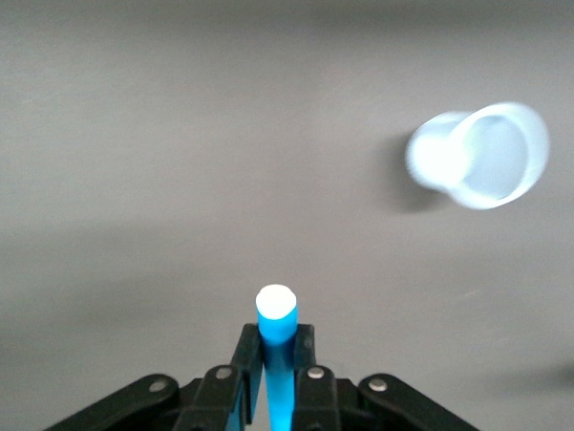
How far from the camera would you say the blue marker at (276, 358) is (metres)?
0.152 metres

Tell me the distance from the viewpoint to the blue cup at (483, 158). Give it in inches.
15.4 inches

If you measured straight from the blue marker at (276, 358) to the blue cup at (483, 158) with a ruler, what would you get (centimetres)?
34.4 centimetres

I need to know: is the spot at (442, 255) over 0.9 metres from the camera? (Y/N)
N

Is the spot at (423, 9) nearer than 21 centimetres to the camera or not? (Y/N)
N

